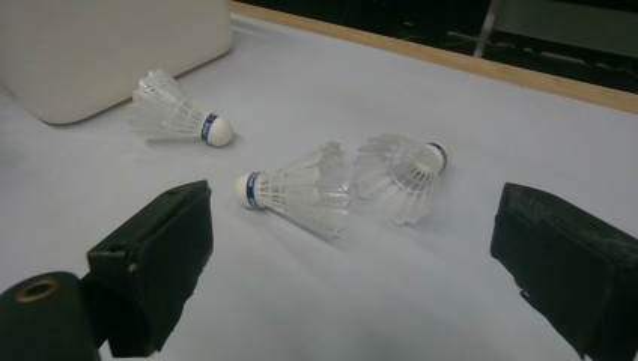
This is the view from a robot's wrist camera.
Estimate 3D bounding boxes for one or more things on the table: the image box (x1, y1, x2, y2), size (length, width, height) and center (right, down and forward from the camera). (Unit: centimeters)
white shuttlecock: [354, 134, 448, 226], [7.2, 5.1, 4.0], [6.8, -0.1, 24.1] cm

